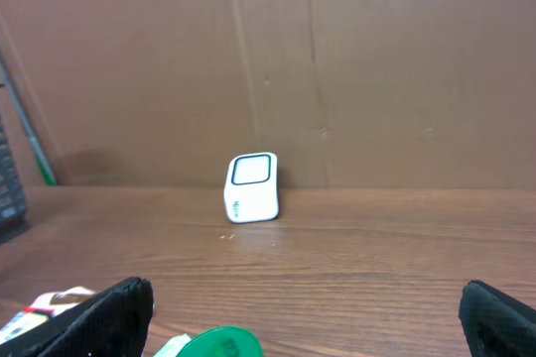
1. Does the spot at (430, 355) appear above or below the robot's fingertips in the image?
below
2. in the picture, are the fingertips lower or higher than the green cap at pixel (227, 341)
higher
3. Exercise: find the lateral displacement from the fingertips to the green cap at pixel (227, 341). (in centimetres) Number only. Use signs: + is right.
-5.8
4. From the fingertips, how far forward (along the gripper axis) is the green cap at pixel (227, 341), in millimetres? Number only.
87
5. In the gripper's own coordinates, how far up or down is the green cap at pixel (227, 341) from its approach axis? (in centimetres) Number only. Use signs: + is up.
-13.1
